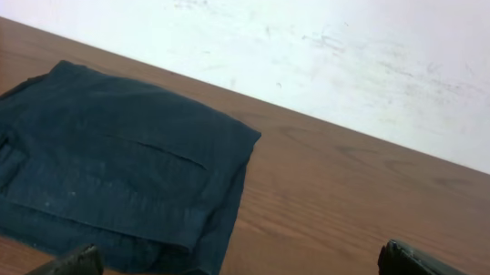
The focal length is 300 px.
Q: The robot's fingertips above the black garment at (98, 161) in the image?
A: no
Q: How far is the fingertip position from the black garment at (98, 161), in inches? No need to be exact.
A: 9
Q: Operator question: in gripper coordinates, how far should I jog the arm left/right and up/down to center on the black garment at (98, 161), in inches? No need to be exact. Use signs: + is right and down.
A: [-5, 2]
